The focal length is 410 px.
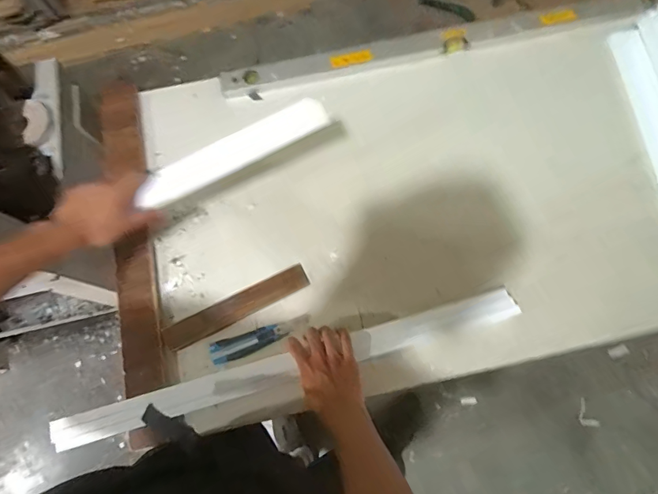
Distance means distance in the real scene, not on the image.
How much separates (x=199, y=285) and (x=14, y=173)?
675 mm

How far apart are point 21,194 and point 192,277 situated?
658 millimetres

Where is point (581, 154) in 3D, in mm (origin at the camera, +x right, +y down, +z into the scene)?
(517, -189, 828)

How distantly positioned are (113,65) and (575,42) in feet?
6.203

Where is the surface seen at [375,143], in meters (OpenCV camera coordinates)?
(0.095, -0.211, 0.839)

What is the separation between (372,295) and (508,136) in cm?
43.2

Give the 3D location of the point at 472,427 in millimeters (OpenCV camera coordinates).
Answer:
(494, 619, 1393)

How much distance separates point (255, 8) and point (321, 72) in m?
1.320

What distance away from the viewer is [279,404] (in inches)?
27.91

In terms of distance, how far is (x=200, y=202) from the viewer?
80.7 cm

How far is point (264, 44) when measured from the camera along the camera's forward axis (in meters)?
1.978

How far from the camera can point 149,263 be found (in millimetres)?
769

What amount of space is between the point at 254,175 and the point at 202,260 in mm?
193

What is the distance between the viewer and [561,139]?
32.81 inches

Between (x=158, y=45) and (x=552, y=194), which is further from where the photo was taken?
(x=158, y=45)

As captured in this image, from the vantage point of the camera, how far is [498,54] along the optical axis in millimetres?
851

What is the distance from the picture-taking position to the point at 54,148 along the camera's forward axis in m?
1.144

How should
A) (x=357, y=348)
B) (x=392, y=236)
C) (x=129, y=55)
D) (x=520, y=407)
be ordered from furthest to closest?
(x=129, y=55) → (x=520, y=407) → (x=392, y=236) → (x=357, y=348)

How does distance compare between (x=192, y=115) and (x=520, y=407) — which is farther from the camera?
(x=520, y=407)

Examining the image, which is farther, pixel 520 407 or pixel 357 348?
pixel 520 407

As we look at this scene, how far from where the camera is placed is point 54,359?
1568mm

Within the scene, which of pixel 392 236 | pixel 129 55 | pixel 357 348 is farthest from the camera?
pixel 129 55

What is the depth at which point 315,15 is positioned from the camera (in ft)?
6.466
